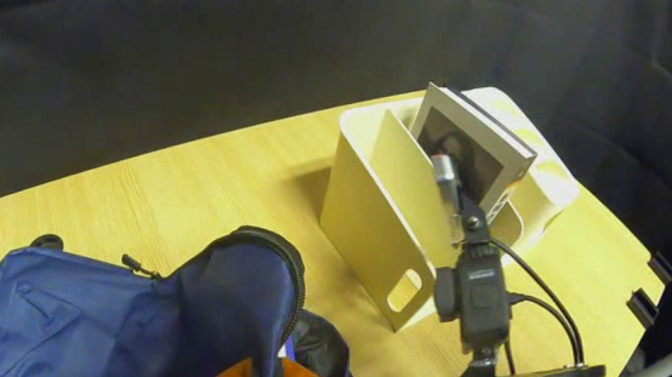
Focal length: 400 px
From where the picture was taken, point (416, 58) is about 821 mm away.
The camera's distance to the wooden table at (159, 198) comes out to 558 mm.
In camera coordinates, the schoolbag at (50, 366) has a depth of 252 mm.
The distance between the lens and the cream bookshelf at (377, 222) is 457 mm.
The distance from the camera to point (573, 137) exceeds that to point (495, 229) by 757 mm.
The distance of the wooden table at (159, 198) from the cream bookshelf at (377, 222) is about 340 mm.
The z-distance from the camera to point (501, 228) is 491 mm.
In camera coordinates, point (402, 367) has a depth of 438 mm.
